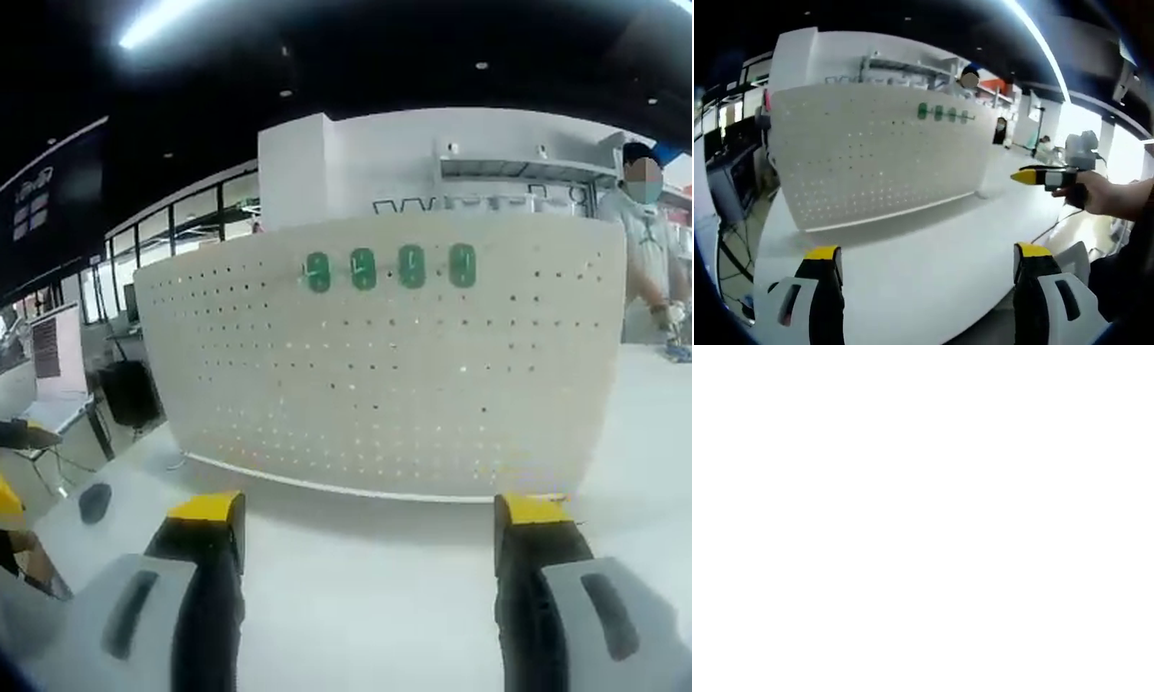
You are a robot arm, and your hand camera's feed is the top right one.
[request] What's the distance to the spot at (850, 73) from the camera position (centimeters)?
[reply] Maybe 194.7cm.
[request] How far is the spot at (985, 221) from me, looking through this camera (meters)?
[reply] Estimated at 0.483m.
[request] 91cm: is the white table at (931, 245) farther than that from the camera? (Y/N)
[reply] N
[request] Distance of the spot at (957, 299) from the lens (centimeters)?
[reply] 23.5cm or so.
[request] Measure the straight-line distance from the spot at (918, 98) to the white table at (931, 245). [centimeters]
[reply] About 37.7cm apart.
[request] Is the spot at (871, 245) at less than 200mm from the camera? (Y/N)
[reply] N
